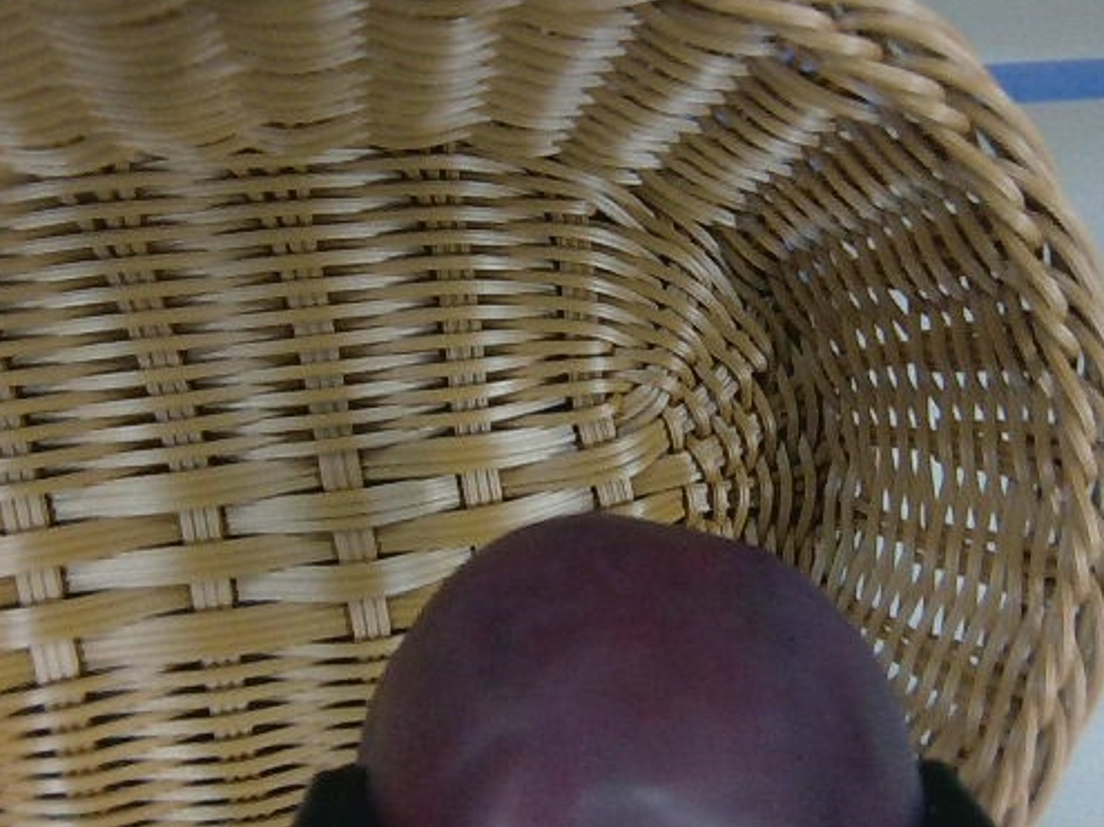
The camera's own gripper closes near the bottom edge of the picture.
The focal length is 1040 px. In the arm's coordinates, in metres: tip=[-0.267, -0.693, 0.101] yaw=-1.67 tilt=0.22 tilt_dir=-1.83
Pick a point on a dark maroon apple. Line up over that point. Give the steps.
Dark maroon apple: pixel (636, 752)
Where the gripper would land: (625, 803)
Gap right in the image ≈ -0.006 m
Gap up in the image ≈ 0.022 m
Image right, in the arm's axes = (cos(yaw), sin(yaw)) = (cos(-1.67), sin(-1.67)) = (-0.099, -0.995)
Image up, in the arm's axes = (-sin(yaw), cos(yaw)) = (0.995, -0.099)
Move = gap right · image right + gap up · image up = -0.006 · (-0.099, -0.995) + 0.022 · (0.995, -0.099) = (0.022, 0.004) m
Goal = tip + move = (-0.267, -0.693) + (0.022, 0.004) = (-0.245, -0.689) m
Length of the move = √(0.022² + 0.004²) = 0.022 m
Lined up before moving (within 0.02 m)? 0.022 ≥ 0.02, so no
